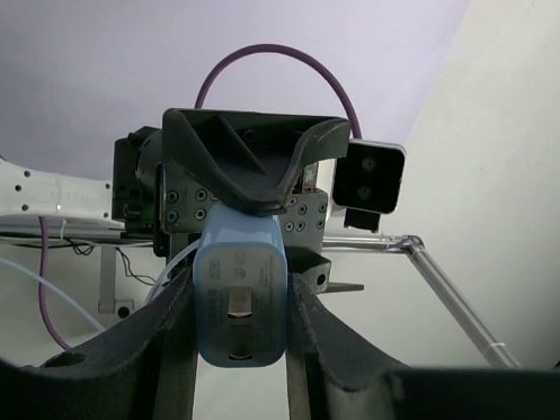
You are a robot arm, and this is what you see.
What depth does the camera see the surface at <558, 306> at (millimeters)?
1485 millimeters
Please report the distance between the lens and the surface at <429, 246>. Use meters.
1.125 meters
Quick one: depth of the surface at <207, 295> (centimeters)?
12.5 centimeters
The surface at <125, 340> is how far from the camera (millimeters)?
81 millimeters
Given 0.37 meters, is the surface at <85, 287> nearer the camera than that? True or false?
false
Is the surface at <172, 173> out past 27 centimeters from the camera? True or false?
false
